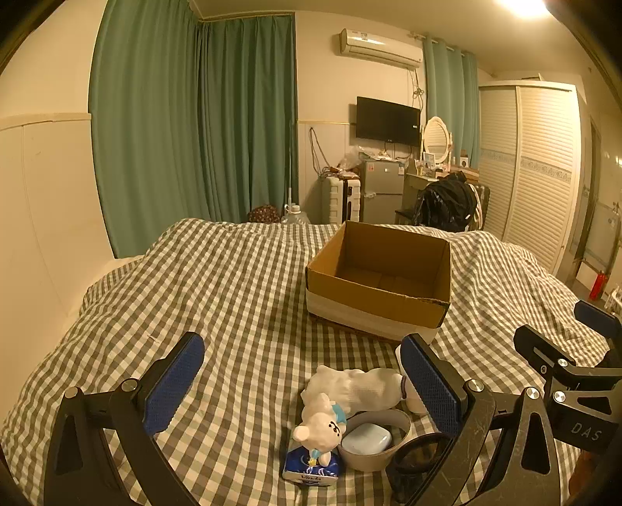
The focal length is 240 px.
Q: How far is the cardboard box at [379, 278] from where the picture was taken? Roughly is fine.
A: 0.5 meters
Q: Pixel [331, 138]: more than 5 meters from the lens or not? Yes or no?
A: No
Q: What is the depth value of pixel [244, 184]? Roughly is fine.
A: 2.2 meters
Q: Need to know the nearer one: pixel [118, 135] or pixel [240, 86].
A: Pixel [118, 135]
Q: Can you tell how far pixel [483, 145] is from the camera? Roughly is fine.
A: 2.0 meters
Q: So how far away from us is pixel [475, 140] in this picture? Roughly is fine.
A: 2.0 meters
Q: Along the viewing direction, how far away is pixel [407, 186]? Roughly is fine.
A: 2.1 meters
